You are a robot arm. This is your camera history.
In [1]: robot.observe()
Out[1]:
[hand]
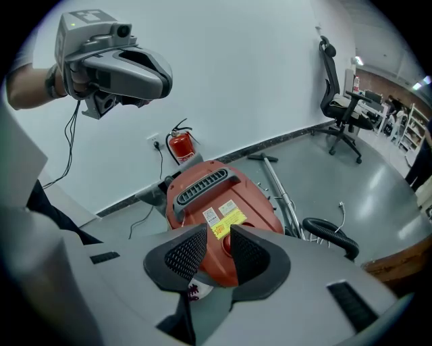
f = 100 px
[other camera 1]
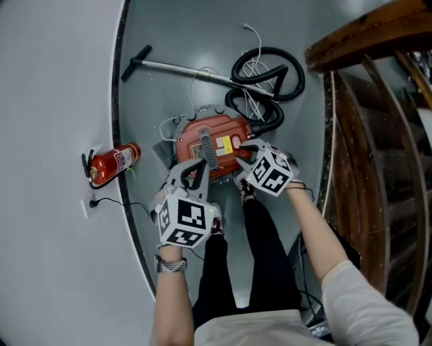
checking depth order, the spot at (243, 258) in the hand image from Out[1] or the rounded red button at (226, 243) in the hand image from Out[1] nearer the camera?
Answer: The spot at (243, 258) in the hand image from Out[1].
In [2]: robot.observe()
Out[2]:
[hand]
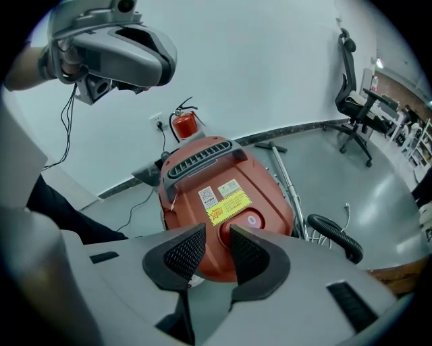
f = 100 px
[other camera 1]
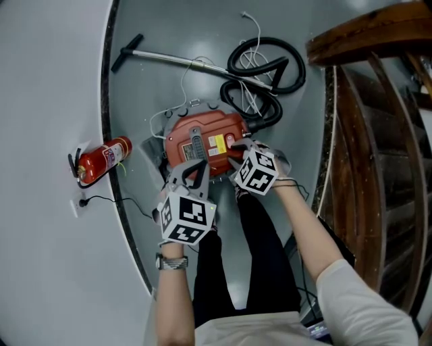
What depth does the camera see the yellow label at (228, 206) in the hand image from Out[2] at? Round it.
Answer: Roughly 13 centimetres.
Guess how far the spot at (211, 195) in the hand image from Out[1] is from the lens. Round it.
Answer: Roughly 18 centimetres.
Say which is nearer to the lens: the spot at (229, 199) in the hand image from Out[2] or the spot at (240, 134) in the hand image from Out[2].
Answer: The spot at (229, 199) in the hand image from Out[2].
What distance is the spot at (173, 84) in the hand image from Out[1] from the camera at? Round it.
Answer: Roughly 42 centimetres.
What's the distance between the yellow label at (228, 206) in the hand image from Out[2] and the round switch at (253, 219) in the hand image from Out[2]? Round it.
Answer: Roughly 4 centimetres.
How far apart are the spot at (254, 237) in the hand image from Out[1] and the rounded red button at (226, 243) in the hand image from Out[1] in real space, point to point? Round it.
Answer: Roughly 8 centimetres.
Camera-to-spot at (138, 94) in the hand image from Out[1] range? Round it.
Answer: Roughly 6 centimetres.
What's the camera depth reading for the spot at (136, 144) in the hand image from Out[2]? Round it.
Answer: Roughly 59 centimetres.
